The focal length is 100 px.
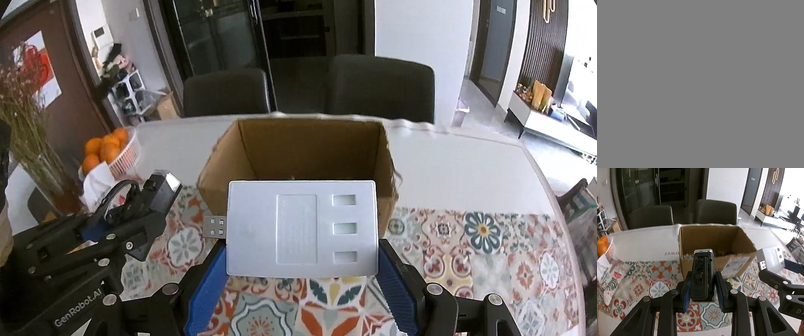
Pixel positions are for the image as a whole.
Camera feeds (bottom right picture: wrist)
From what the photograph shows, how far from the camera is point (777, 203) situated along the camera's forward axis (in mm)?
1979

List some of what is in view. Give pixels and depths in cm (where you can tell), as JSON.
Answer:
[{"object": "printed cloth bag", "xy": [607, 276]}, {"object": "open cardboard box", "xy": [712, 243], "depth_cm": 40.6}, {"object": "white round table", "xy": [643, 243], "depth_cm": 47.6}]

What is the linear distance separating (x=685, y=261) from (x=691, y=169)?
152.7cm

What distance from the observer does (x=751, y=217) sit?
2619 millimetres

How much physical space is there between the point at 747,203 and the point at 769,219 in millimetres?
1518

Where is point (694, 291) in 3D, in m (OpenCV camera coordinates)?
(-0.007, 0.040, 0.092)

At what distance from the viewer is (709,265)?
0.370ft

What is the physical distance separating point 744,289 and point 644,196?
5.685 feet

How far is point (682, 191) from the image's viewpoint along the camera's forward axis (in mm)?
2704

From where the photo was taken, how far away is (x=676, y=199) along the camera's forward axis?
290.6 cm

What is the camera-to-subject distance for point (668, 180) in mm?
2349

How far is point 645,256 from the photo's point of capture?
419 mm

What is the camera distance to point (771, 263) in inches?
4.68

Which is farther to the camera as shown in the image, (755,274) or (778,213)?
(778,213)

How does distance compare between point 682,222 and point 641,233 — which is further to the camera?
point 682,222

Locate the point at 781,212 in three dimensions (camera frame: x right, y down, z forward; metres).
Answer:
(2.916, -1.440, 2.282)

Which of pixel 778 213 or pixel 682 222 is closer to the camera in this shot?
pixel 682 222

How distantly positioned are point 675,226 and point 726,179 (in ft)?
3.657
